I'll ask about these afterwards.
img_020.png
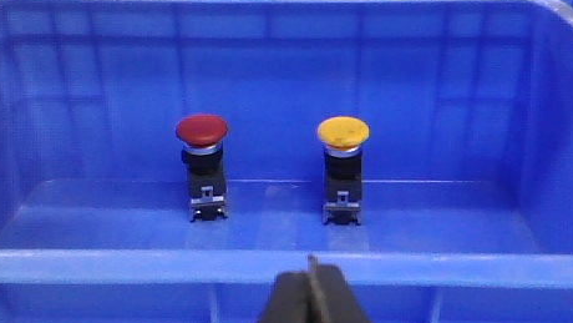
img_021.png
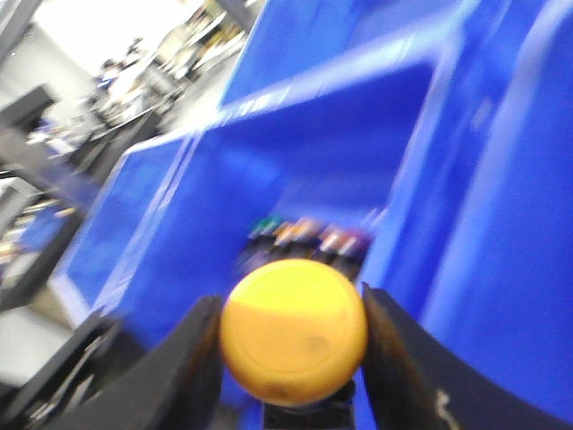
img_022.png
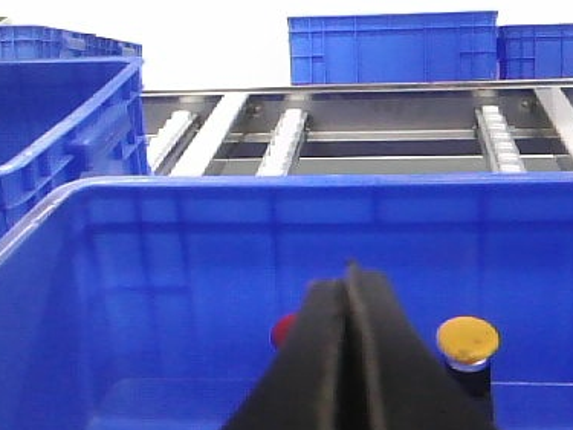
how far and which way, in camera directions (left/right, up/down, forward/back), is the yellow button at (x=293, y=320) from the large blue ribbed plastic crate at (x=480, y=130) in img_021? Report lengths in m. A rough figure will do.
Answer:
left by 0.13, then down by 0.08, then back by 0.20
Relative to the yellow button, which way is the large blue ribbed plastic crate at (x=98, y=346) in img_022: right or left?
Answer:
left
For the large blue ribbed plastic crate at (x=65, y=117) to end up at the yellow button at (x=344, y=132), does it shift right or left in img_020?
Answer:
right
